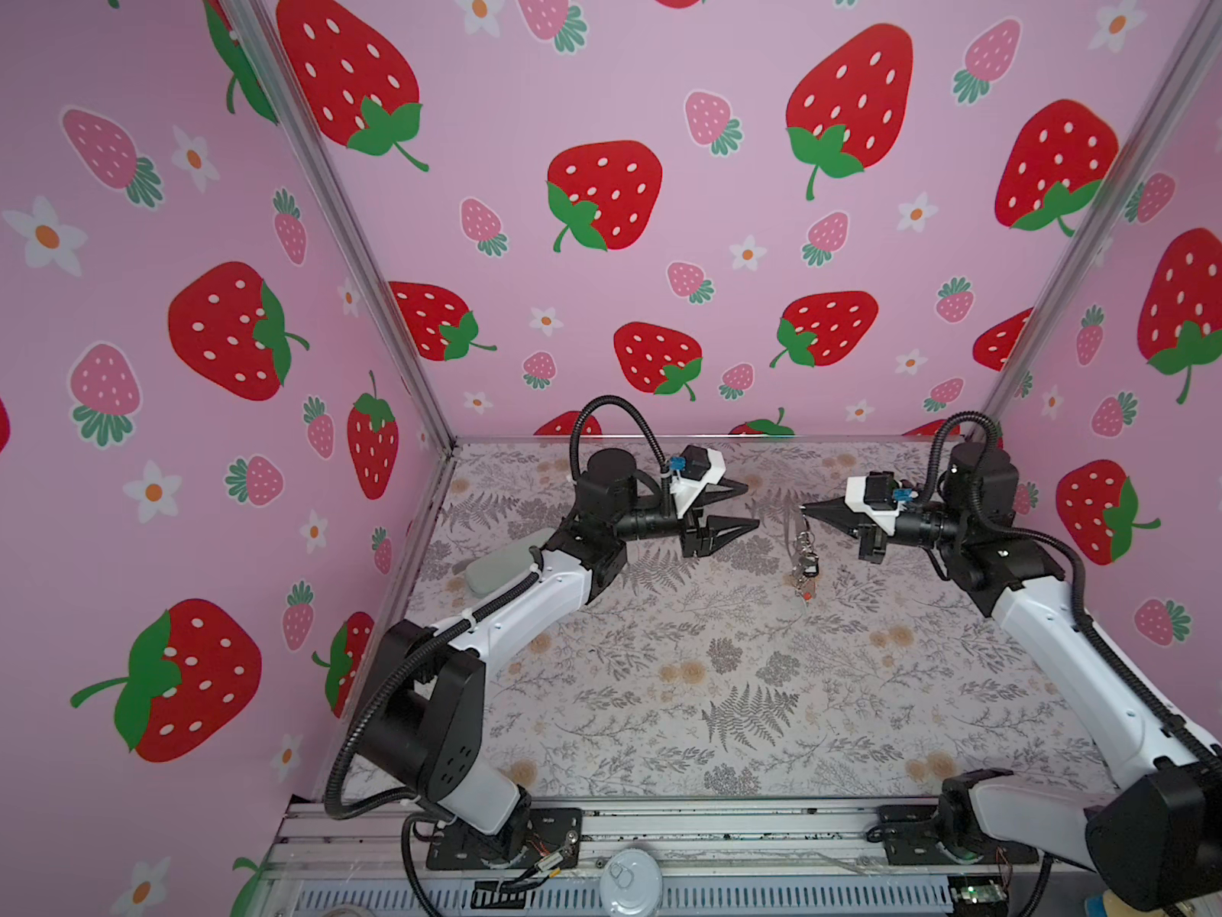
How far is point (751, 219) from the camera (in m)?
0.921
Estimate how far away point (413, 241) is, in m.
0.930
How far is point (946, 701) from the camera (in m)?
0.878
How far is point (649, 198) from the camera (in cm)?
89.3
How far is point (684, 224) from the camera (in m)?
0.922
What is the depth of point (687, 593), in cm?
100.1
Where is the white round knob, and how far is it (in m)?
(631, 880), 0.677 m
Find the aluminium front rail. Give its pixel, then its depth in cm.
(697, 838), 77.2 cm
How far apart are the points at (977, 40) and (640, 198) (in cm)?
49.6
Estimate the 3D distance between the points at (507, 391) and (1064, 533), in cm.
110.6
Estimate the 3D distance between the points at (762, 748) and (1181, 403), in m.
0.759
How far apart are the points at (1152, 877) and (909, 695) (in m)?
0.481
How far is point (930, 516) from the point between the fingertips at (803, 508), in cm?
14.5
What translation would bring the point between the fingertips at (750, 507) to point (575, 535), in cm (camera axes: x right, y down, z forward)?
-21.8, 3.2, -7.7
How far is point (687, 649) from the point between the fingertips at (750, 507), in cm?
32.4
